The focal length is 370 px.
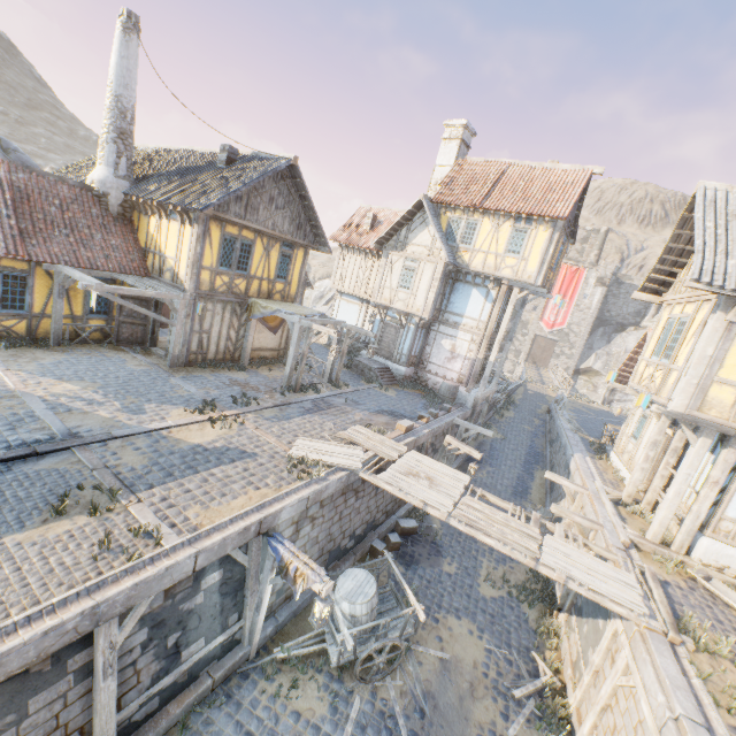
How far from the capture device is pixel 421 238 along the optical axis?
20125 millimetres

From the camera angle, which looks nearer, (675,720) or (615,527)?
(675,720)

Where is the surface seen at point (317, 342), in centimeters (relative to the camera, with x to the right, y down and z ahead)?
(-360, -186, 2650)

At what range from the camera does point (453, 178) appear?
20.0 metres

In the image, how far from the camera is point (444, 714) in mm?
7957

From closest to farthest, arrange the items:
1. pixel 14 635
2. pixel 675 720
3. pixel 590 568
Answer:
pixel 14 635 < pixel 675 720 < pixel 590 568

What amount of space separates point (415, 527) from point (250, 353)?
10416 mm

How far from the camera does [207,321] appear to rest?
1481 centimetres

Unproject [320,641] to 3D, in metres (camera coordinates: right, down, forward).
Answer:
(-1.14, 6.53, 8.80)

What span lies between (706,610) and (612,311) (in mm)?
48890

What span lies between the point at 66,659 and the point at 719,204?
651 inches

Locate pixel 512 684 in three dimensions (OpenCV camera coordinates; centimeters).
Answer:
(351, 770, 895)

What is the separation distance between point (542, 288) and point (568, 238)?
143 inches

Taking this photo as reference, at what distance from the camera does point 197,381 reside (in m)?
13.6

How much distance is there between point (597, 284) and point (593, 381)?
40.1 feet

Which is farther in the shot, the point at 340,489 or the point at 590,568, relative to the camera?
the point at 340,489

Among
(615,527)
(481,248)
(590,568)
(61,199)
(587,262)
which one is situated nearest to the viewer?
(590,568)

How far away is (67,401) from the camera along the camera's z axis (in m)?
9.83

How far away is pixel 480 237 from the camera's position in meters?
18.7

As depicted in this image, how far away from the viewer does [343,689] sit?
26.0 ft

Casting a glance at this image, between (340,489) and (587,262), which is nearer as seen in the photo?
(340,489)

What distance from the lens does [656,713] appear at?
5941 millimetres

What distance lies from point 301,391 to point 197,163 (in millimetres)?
10839
